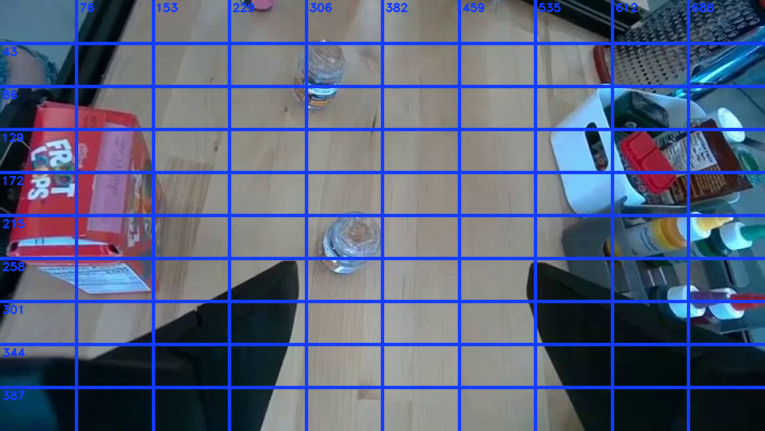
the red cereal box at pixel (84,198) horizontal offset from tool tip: 142 millimeters to the left
